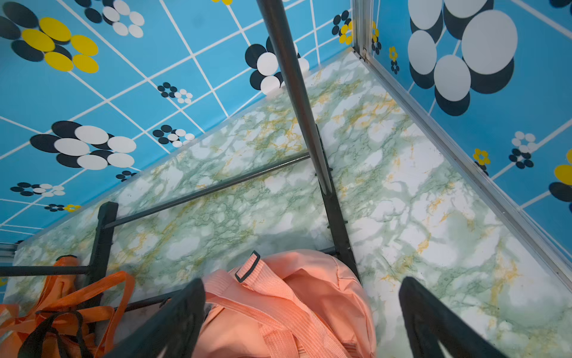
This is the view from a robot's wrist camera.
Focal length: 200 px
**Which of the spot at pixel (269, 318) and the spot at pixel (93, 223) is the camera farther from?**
spot at pixel (93, 223)

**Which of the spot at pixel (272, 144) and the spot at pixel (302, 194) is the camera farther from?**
spot at pixel (272, 144)

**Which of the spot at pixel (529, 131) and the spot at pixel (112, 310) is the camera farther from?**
spot at pixel (112, 310)

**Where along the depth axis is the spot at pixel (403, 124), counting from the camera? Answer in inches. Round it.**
16

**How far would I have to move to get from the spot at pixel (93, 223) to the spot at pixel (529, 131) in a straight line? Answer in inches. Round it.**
36

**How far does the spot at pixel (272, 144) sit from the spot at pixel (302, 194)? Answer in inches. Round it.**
6

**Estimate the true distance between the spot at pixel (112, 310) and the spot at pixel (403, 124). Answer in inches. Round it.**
27

